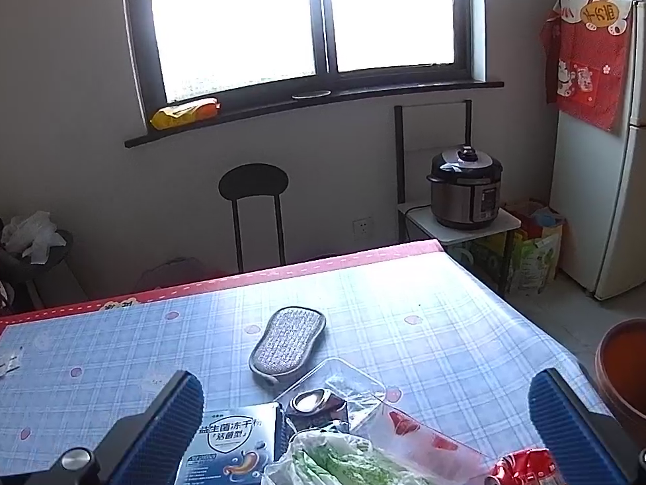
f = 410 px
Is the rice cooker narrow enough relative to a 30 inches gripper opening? Yes
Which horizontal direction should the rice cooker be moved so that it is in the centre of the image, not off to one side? left
